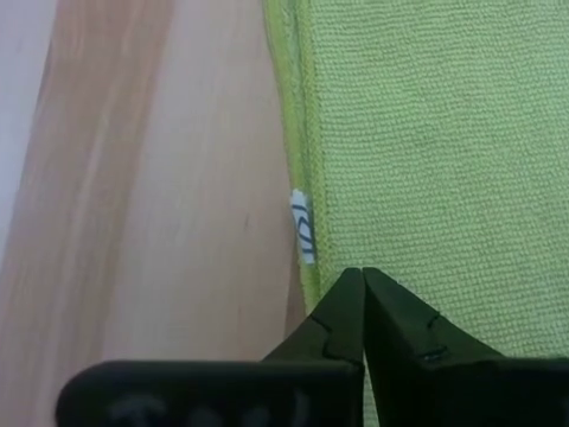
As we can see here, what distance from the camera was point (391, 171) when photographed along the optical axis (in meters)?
0.120

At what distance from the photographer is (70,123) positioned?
0.133 m

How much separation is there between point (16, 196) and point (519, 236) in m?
0.160

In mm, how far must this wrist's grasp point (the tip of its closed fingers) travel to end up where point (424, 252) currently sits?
24

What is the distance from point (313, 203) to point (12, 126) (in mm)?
102

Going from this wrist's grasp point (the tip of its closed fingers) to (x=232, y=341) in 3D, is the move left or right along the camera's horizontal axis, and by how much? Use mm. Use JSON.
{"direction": "left", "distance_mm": 37}

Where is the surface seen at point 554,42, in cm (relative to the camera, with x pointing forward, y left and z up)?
(12.6, -9.5, 6.0)

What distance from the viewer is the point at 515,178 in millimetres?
117

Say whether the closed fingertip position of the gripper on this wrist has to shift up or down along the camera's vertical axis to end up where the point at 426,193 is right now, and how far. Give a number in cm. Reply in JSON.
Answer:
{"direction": "up", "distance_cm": 2.5}

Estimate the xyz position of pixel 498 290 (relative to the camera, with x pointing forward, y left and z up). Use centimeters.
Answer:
(11.2, -6.6, -2.4)

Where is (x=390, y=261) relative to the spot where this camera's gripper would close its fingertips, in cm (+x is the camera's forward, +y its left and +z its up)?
(0.8, -1.1, 0.4)

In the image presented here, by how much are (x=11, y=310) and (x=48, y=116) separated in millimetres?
62

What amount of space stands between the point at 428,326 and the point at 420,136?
0.073m

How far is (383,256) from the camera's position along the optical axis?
11.6cm

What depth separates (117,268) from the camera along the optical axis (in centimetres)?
12.6

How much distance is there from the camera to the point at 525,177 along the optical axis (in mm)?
117

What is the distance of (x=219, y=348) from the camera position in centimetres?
12.0

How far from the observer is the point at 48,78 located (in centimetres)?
13.6

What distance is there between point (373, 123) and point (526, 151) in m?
0.051

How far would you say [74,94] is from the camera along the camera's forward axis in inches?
5.29

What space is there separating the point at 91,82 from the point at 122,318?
0.078 metres

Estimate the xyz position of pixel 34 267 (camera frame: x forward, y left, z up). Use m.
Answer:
(0.127, 0.077, -0.017)
